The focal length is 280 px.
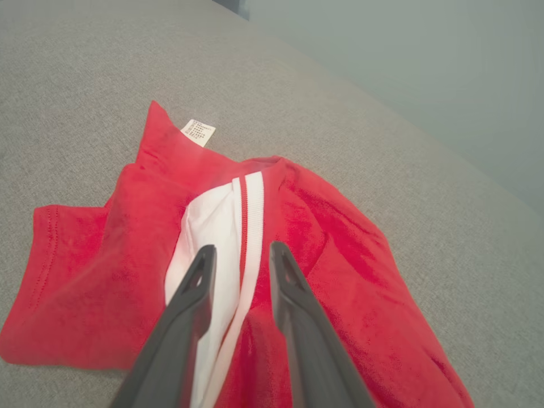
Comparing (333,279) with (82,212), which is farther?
(82,212)

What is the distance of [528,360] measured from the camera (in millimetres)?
206

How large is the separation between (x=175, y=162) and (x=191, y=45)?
0.223m

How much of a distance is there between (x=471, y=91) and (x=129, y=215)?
2.170ft

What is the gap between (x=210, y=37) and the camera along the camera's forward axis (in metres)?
0.385

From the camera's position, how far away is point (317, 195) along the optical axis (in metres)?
0.190

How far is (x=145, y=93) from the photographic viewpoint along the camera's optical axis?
0.283 m

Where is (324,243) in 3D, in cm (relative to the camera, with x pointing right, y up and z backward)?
(3.1, -2.4, -17.3)

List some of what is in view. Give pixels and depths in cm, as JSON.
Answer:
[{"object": "garment", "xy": [114, 238], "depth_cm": 14.6}]

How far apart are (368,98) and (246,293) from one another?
1.085 ft

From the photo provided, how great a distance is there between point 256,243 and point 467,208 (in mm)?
243

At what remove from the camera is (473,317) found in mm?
215

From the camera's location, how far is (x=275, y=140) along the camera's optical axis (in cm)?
28.1

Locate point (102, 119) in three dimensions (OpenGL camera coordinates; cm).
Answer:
(-16.0, 8.0, -25.1)

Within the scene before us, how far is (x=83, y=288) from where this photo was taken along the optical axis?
0.134 m

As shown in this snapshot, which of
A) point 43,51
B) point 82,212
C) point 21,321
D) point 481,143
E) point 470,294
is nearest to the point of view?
point 21,321

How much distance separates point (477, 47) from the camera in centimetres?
54.0

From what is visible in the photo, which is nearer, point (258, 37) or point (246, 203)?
point (246, 203)
